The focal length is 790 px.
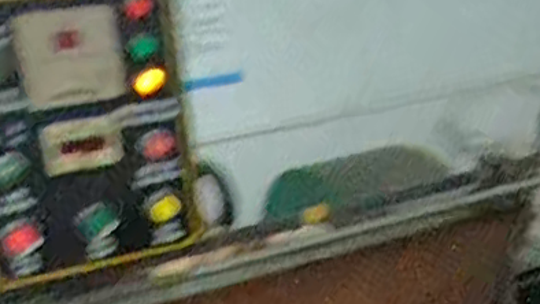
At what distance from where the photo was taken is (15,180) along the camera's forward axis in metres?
0.644

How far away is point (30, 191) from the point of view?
65.1 cm

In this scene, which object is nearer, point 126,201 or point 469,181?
point 126,201

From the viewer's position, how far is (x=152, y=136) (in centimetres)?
68.9

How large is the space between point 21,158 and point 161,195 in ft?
0.401

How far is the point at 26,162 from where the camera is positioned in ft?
2.125

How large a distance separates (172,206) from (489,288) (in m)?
0.654

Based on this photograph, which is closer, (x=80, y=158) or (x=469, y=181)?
(x=80, y=158)

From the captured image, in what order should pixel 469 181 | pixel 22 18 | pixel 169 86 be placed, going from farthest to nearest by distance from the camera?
pixel 469 181, pixel 169 86, pixel 22 18

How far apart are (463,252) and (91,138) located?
624mm

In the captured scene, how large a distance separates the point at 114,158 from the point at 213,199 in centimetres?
41.7

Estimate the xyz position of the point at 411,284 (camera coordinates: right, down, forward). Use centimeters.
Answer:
(20.7, 19.3, 115.2)

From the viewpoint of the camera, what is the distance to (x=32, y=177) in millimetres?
652

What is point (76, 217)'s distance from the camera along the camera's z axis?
670mm

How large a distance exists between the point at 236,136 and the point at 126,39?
6.541 ft

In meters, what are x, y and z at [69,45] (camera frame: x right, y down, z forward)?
(-0.162, -0.086, 0.640)

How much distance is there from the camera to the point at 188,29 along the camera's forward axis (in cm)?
259.4

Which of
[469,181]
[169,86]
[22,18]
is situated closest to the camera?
[22,18]

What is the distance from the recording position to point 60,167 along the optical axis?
0.661 metres

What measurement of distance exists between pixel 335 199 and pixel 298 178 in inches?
3.84

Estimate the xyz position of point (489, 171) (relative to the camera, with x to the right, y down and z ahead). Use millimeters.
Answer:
(281, 25, 1007)

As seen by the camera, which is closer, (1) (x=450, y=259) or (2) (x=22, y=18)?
(2) (x=22, y=18)

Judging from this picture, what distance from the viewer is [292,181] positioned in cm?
144.8
